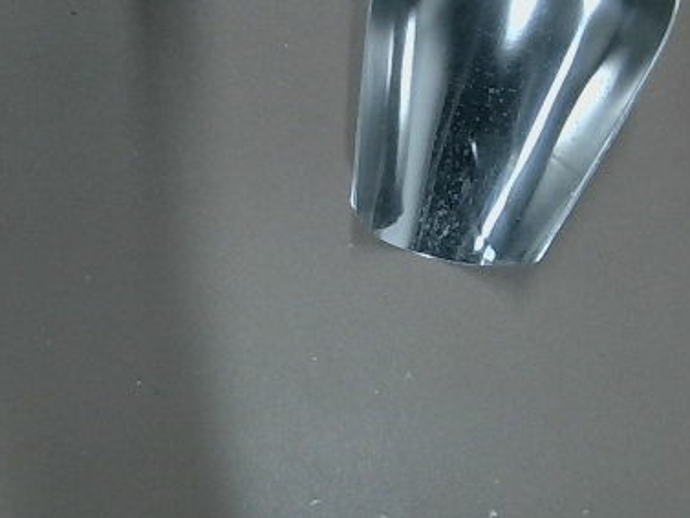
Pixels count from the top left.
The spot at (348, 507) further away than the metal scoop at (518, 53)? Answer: Yes
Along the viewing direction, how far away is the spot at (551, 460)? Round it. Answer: 33 cm
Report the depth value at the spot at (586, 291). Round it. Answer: 32 cm
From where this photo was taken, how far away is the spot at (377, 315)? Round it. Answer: 32 cm
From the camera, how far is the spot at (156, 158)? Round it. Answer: 31 cm
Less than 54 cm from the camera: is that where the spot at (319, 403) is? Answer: Yes
